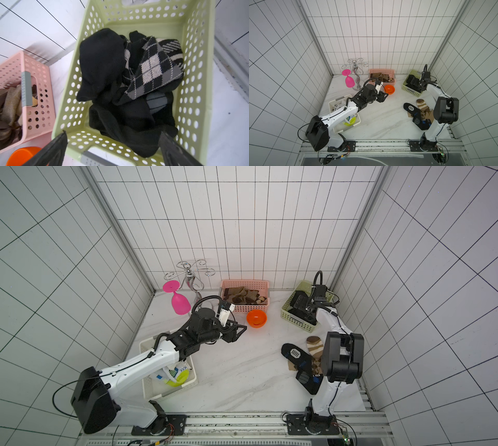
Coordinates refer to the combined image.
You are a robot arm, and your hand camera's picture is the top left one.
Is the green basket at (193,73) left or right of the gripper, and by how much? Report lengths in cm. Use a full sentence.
Measured left/right from the fingertips, the green basket at (193,73) sits 12 centimeters to the right.

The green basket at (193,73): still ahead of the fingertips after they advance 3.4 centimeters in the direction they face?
Yes.

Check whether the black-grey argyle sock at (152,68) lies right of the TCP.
Yes.

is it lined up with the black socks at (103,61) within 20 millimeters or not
No.

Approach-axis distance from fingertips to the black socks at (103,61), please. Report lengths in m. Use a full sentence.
In the pointing direction, the distance still to close between the jaws and the black socks at (103,61) is 0.10 meters.

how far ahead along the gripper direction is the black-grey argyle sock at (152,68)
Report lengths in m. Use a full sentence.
Along the gripper's pointing direction, the black-grey argyle sock at (152,68) lies ahead of the fingertips by 0.10 meters.

